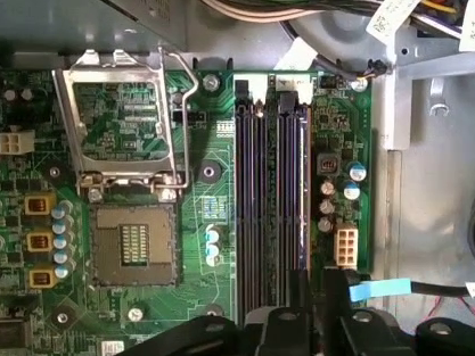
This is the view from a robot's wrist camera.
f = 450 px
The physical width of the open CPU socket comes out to 1.6 in.
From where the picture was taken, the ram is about 8.6 in away.
